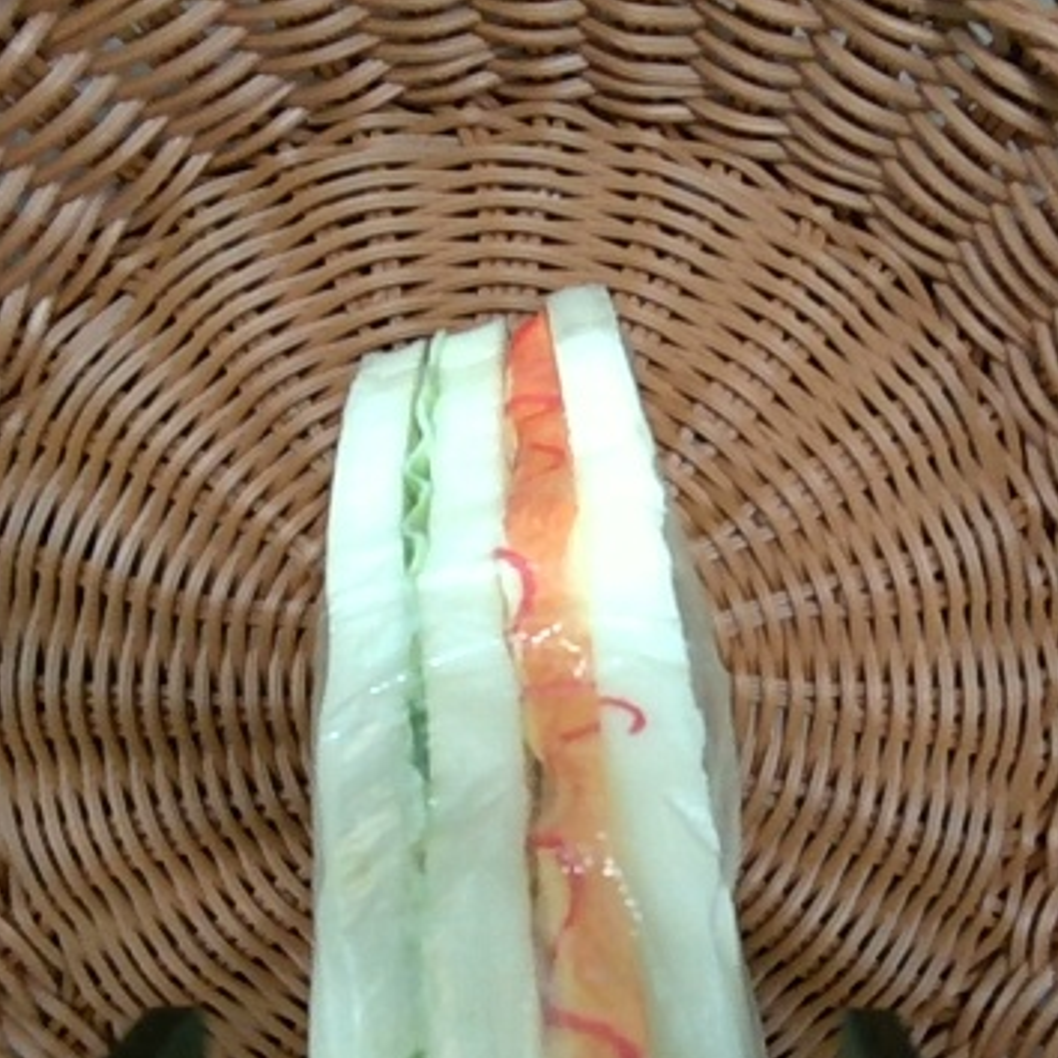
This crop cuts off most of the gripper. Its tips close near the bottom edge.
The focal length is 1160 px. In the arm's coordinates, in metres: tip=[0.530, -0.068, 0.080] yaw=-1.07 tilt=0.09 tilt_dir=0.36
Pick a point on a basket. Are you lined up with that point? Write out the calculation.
Basket: at (28, 273)
Spot straight below the gripper: (531, 1035)
Error right in the picture ~ -0.092 m
Error up in the picture ~ 0.121 m
Picture right, in the arm's axes = (cos(yaw), sin(yaw)) = (cos(-1.07), sin(-1.07)) = (0.480, -0.877)
Picture up, in the arm's axes = (-sin(yaw), cos(yaw)) = (0.877, 0.480)
Move = error right * picture right + error up * picture up = -0.092 * (0.480, -0.877) + 0.121 * (0.877, 0.480) = (0.062, 0.139) m
Target = tip + move = (0.530, -0.068) + (0.062, 0.139) = (0.592, 0.071) m
Distance to move = sqrt(0.062**2 + 0.139**2) = 0.152 m
Lined up (within 0.02 m)? 0.152 >= 0.02, so no
